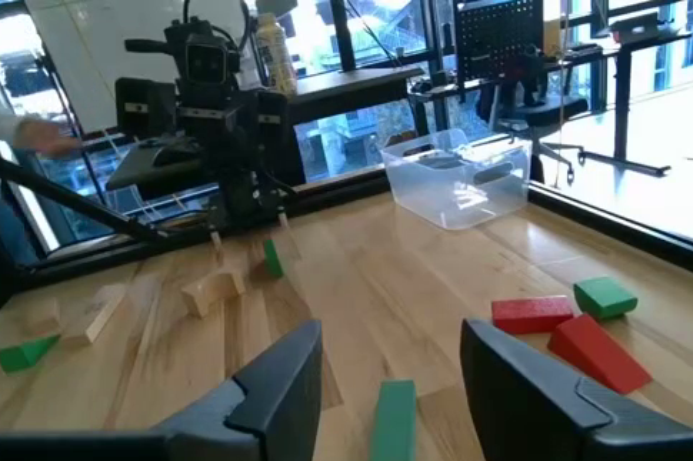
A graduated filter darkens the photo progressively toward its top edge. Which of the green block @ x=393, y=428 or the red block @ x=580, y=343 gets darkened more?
the red block
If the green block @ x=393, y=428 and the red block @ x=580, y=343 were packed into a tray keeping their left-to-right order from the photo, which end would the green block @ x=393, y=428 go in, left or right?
left
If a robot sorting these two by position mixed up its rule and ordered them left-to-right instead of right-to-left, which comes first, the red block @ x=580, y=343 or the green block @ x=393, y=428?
the green block
